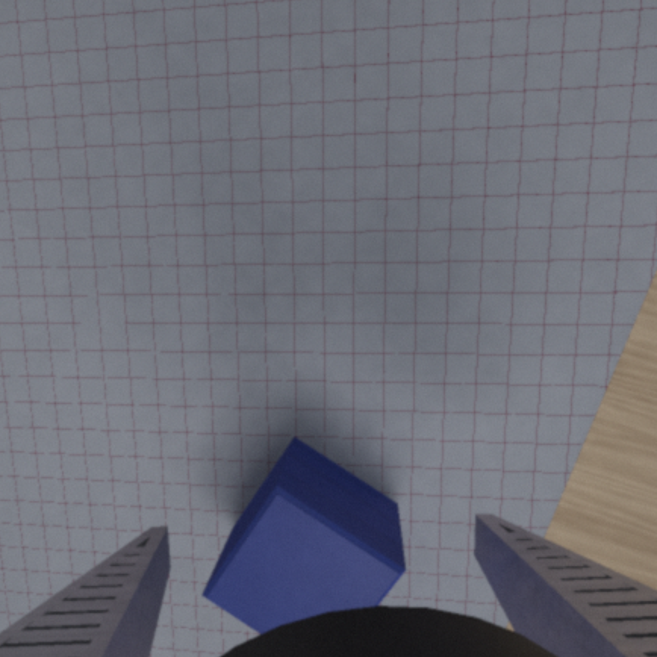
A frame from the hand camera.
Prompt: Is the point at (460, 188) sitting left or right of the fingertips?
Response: right

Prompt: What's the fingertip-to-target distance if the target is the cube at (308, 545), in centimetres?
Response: roughly 2.6 centimetres

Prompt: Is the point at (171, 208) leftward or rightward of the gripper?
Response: left

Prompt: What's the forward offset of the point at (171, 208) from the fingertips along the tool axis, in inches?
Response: roughly 2.7 inches

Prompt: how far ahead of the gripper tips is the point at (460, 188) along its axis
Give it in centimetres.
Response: roughly 5.4 centimetres

